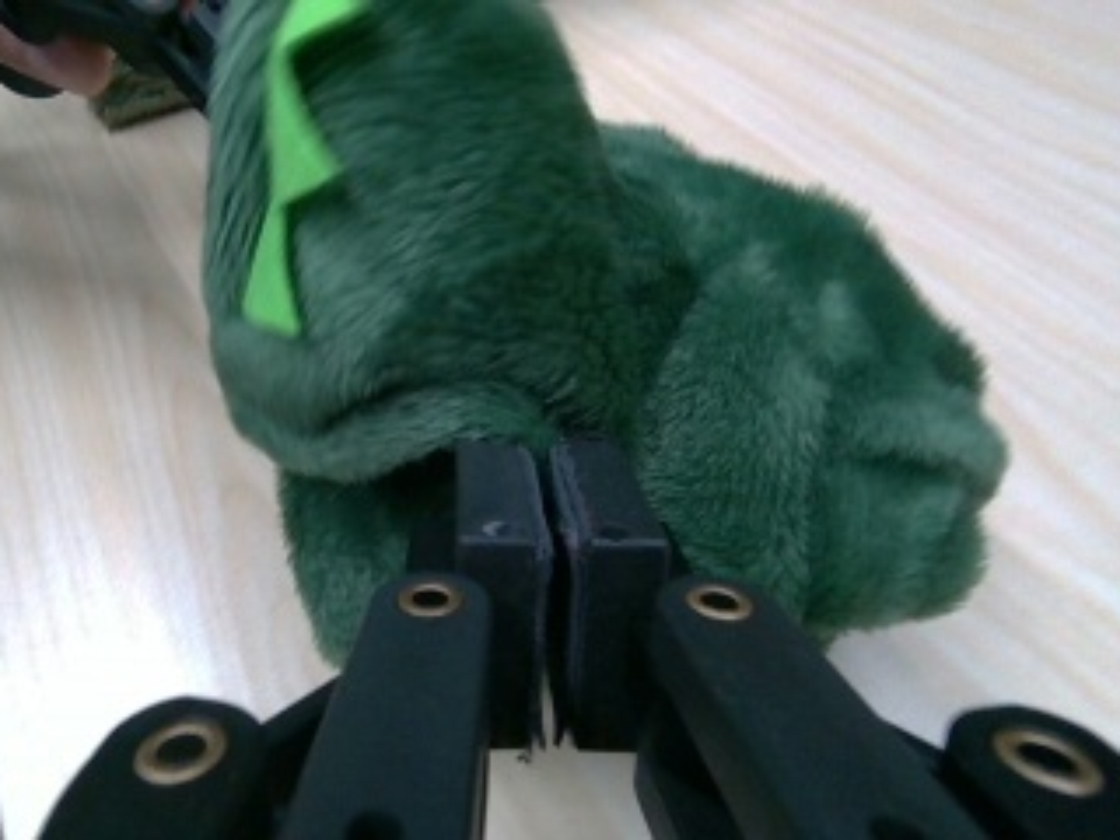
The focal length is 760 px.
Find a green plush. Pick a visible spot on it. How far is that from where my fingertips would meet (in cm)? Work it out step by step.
Where the fingertips would meet: pixel (514, 464), depth ≈ 11.2 cm
Green plush: pixel (561, 281), depth ≈ 9.2 cm
Ahead = object depth - fingertip depth = 9.2 - 11.2 = -2.0 cm
Right of the fingertips ≈ 0.4 cm
Down from the fingertips ≈ -2.3 cm
Distance = sqrt(ahead^2 + right^2 + down^2) = sqrt((-2.0)^2 + 0.4^2 + (-2.3)^2) = 3.1 cm
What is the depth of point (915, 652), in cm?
16.3
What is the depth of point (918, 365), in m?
0.103
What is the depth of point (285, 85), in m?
0.101
